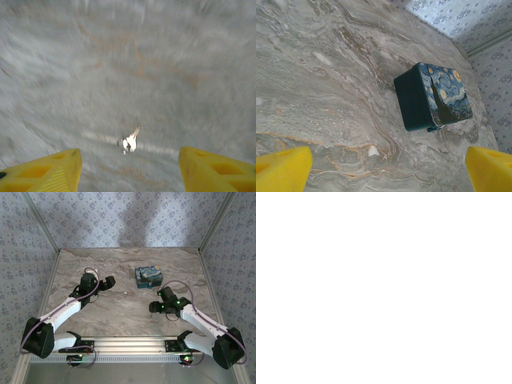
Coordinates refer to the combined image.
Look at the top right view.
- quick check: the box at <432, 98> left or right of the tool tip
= right
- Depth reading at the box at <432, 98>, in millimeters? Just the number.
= 297
